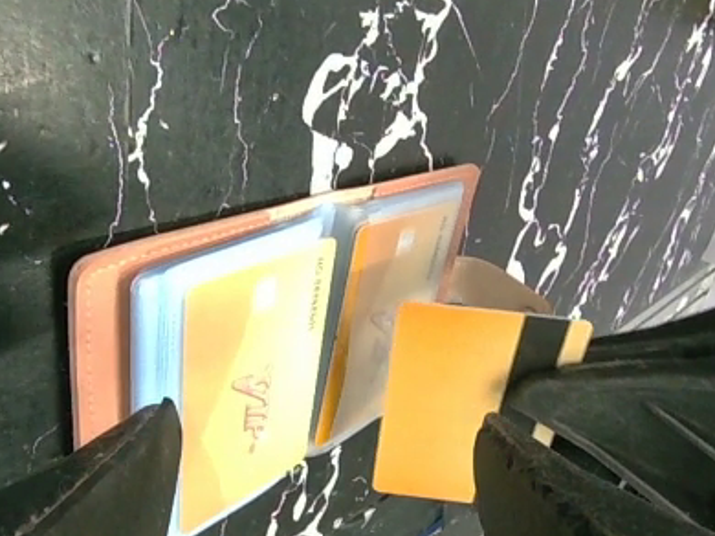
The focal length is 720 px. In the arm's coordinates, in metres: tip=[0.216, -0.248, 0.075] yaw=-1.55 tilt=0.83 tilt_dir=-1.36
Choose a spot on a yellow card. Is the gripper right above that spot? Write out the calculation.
Yellow card: at (253, 320)
Spot straight below the gripper: (182, 316)
Gap right in the picture ≈ 0.022 m
Gap up in the picture ≈ -0.014 m
Picture right, in the arm's axes = (cos(yaw), sin(yaw)) = (cos(-1.55), sin(-1.55)) = (0.021, -1.000)
Picture up, in the arm's axes = (-sin(yaw), cos(yaw)) = (1.000, 0.021)
Move = gap right * picture right + gap up * picture up = 0.022 * (0.021, -1.000) + (-0.014) * (1.000, 0.021) = (-0.014, -0.022) m
Goal = tip + move = (0.216, -0.248) + (-0.014, -0.022) = (0.202, -0.270) m
Length of the move = sqrt((-0.014)^2 + (-0.022)^2) = 0.026 m
Lined up (within 0.02 m)? 0.026 >= 0.02, so no
